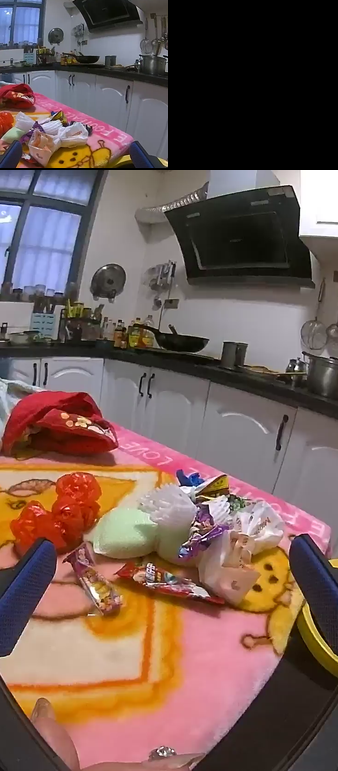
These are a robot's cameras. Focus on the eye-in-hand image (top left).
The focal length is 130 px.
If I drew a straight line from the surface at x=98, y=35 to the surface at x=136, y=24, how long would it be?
~0.66 meters.
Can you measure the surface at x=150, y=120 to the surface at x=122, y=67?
~0.50 meters.
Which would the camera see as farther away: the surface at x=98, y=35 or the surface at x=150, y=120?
The surface at x=98, y=35.
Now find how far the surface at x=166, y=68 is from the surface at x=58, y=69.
~1.32 meters.
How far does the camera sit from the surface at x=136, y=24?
~1.35 meters.
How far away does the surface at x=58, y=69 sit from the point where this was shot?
~1.75 meters.
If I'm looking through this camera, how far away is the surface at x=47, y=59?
~2.18 meters.
